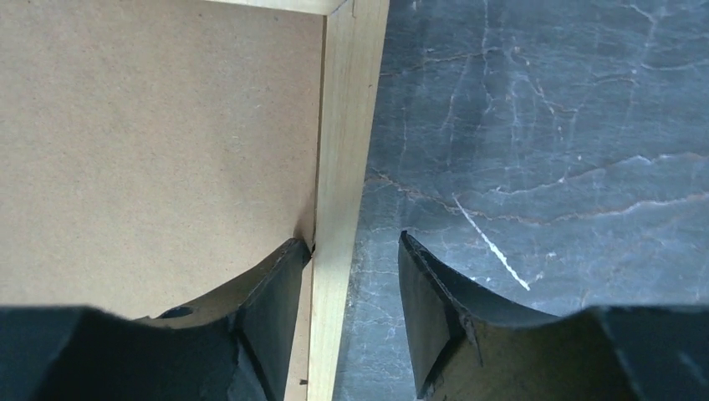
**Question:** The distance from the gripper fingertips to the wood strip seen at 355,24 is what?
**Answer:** Approx. 8.2 cm.

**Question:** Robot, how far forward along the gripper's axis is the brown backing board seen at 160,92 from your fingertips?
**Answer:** Approx. 2.2 cm.

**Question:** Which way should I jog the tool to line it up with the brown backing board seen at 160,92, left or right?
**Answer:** Left.

